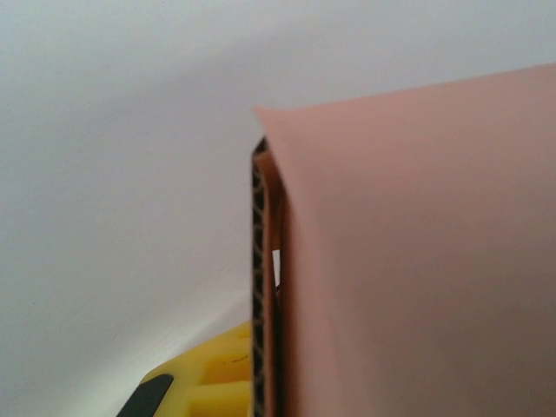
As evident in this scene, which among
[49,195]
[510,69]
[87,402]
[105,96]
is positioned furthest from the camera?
[510,69]

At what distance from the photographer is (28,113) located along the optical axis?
0.634ft

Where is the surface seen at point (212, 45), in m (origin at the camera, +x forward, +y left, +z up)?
(0.230, 0.043, 0.111)

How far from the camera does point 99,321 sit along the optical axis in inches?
6.71

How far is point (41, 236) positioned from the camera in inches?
6.94

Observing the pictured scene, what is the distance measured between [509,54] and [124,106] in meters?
0.31

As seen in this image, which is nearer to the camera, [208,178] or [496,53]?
[208,178]

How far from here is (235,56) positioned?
0.23 metres

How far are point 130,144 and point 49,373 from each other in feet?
0.41

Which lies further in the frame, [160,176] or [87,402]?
[160,176]

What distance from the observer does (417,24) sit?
0.27m

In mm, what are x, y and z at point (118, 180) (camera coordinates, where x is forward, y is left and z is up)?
(192, 89, 16)

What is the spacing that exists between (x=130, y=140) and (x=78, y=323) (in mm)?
104

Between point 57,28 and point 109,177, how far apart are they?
10.7cm

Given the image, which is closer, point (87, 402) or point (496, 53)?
point (87, 402)

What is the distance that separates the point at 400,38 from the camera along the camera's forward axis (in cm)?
26.6

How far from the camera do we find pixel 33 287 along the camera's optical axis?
0.17m

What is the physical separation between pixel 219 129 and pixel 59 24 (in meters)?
0.12

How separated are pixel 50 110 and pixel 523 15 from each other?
0.39 m

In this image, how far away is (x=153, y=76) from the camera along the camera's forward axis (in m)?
0.21

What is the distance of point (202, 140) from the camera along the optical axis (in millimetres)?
209

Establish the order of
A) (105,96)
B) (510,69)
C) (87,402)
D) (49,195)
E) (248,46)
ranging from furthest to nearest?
(510,69) → (248,46) → (105,96) → (49,195) → (87,402)

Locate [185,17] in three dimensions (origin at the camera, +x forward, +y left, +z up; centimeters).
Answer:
(23.2, 6.2, 13.1)
